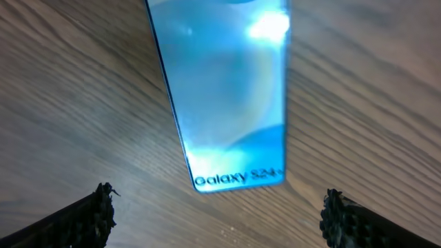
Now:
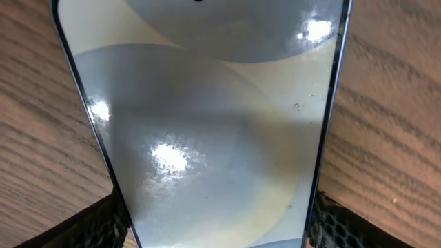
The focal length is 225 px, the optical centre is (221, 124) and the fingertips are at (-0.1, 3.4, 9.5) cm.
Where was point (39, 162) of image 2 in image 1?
[103, 82]
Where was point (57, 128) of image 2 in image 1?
[117, 60]
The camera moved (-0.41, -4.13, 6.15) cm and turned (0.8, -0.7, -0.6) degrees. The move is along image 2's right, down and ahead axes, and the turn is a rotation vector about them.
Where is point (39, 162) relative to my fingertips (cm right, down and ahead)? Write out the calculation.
In image 1: (103, 82)
Lens distortion: small
With the camera's turn undone = (103, 82) rotated by (-0.8, 0.7, 0.6) degrees = (107, 84)
Disparity in y = 84 - 162 = -78 px
Pixels from centre = 84 - 124 = -40 px
Depth = (focal length * move down - pixels from centre * move ahead) / disparity = (225 * (-4.13) - (-40) * 6.15) / (-78) = (-929.25 - (-246)) / (-78) = -683.25 / (-78) = 8.8 cm
Right of the camera = (x - centre x) * depth / focal length = (39 - 221) * 8.8 / 225 = -7.1 cm
Down from the camera = (y - centre y) * depth / focal length = (162 - 124) * 8.8 / 225 = 1.5 cm
Offset = (right, down, depth) - fingertips = (-7.1, 1.5, 8.8) - (-0.1, 3.4, 9.5) = (-7.0, -1.9, -0.7) cm
Between the fingers? no
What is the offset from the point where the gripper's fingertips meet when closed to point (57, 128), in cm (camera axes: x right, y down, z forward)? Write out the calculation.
In image 1: (117, 60)
Lens distortion: small
With the camera's turn undone = (117, 60) rotated by (-0.8, 0.7, 0.6) degrees = (121, 63)
Disparity in y = 63 - 128 = -65 px
Pixels from centre = 63 - 124 = -61 px
Depth = (focal length * move down - pixels from centre * move ahead) / disparity = (225 * (-4.13) - (-61) * 6.15) / (-65) = (-929.25 - (-375.15)) / (-65) = -554.1 / (-65) = 8.5 cm
Right of the camera = (x - centre x) * depth / focal length = (57 - 221) * 8.5 / 225 = -6.2 cm
Down from the camera = (y - centre y) * depth / focal length = (128 - 124) * 8.5 / 225 = 0.2 cm
Offset = (right, down, depth) - fingertips = (-6.2, 0.2, 8.5) - (-0.1, 3.4, 9.5) = (-6.1, -3.2, -1.0) cm
Between the fingers? no
